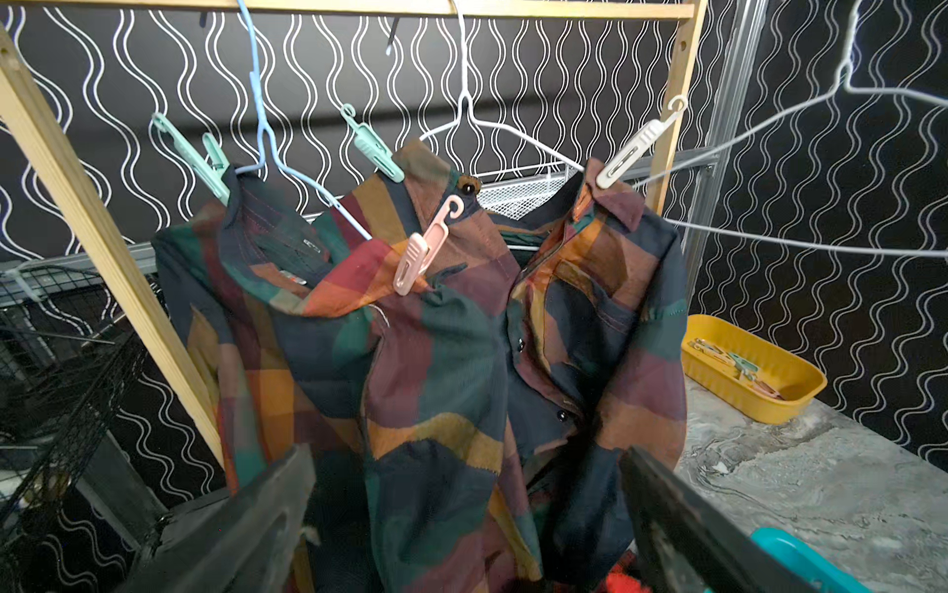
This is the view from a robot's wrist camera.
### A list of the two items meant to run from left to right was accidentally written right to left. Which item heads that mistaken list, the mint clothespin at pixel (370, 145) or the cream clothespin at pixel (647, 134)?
the cream clothespin

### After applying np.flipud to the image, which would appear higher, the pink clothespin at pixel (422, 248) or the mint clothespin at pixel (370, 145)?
the pink clothespin

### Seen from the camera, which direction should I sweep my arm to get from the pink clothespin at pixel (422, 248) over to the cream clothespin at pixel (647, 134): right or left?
right

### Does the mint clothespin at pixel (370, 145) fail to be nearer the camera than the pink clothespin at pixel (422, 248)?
yes

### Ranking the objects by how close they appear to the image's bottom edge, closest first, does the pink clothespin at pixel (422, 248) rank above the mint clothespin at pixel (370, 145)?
yes

